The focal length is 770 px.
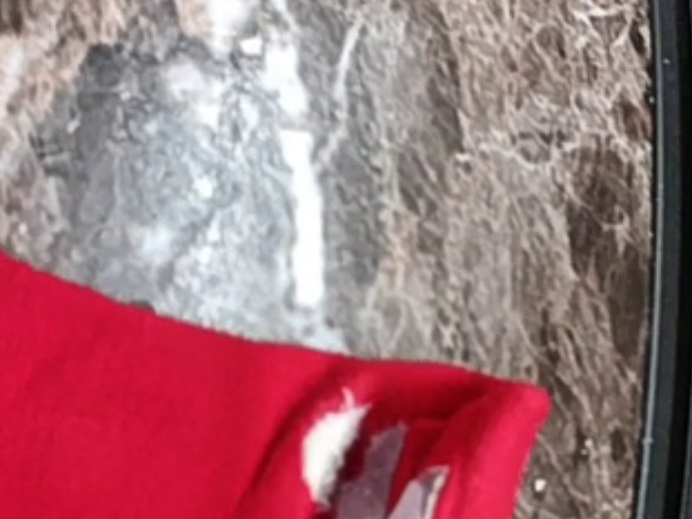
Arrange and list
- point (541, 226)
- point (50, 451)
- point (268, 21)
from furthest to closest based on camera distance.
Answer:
point (541, 226)
point (268, 21)
point (50, 451)

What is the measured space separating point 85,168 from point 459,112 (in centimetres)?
6.1

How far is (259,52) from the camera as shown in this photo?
10.2 cm

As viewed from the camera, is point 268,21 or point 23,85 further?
point 268,21

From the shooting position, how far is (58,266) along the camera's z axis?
84 millimetres

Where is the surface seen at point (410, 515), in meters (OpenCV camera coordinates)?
(0.007, 0.029, 0.082)

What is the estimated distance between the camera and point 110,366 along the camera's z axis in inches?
3.22

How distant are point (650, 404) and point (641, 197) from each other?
0.042m

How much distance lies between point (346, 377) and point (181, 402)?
0.022 meters

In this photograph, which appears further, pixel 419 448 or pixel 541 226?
pixel 541 226

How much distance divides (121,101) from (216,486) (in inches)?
1.88

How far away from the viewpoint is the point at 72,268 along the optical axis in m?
0.084

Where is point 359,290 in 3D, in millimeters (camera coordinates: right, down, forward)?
(2, 4, 106)

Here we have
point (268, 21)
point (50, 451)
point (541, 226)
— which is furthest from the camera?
point (541, 226)

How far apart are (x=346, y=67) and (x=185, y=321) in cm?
4.5

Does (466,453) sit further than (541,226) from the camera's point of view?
No

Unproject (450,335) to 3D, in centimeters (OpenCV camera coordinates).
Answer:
(1.6, 1.1, 11.4)

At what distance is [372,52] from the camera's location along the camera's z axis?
0.113 metres

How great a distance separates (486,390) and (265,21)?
0.058 metres

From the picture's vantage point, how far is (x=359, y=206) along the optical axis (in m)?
0.108

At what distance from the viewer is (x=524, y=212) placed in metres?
0.127

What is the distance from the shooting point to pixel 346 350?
0.339 ft

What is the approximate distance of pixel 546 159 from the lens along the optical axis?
0.433 ft
